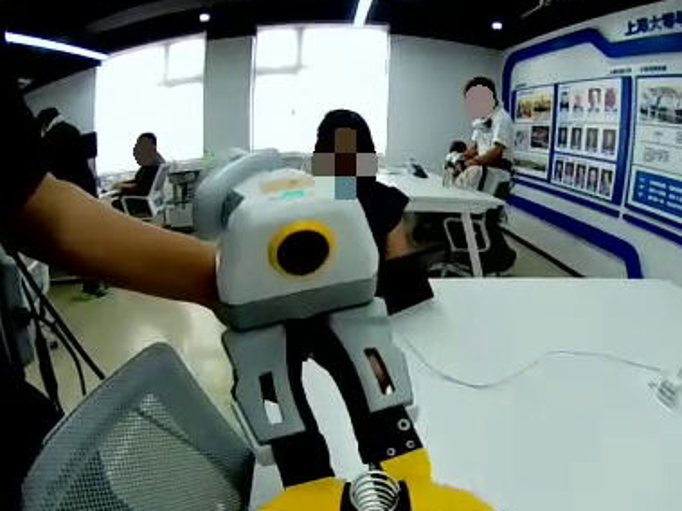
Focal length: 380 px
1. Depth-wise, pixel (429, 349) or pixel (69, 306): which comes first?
pixel (429, 349)
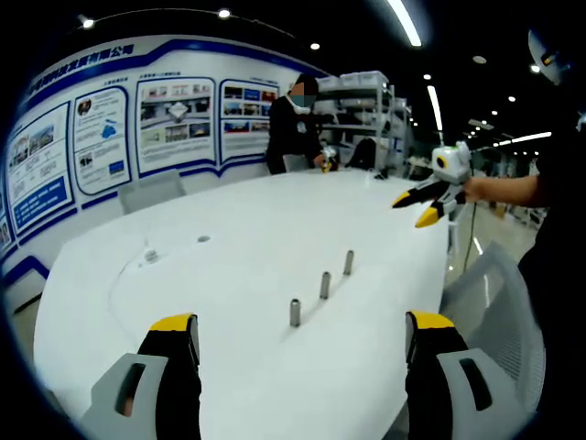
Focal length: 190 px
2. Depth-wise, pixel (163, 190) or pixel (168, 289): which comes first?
pixel (168, 289)
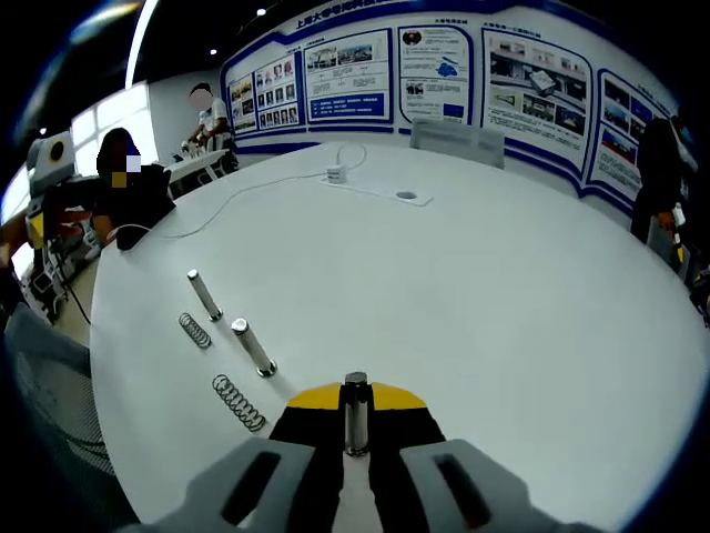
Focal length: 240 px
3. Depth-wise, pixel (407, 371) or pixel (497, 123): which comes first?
pixel (407, 371)
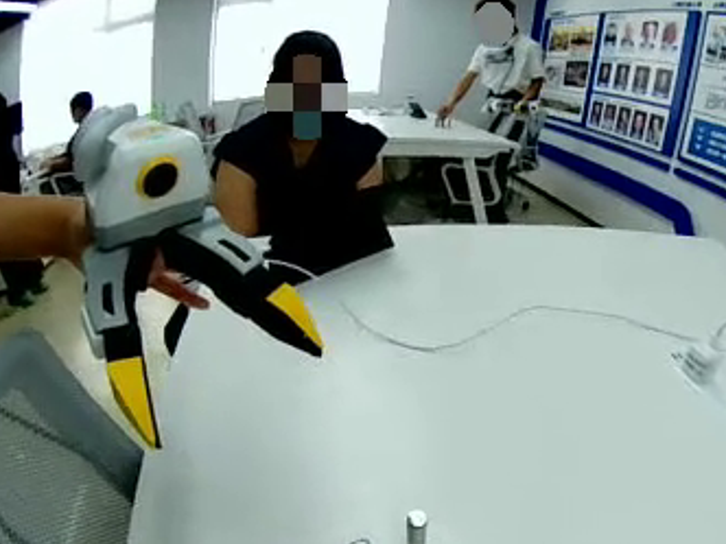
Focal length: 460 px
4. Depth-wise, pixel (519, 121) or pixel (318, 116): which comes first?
pixel (318, 116)
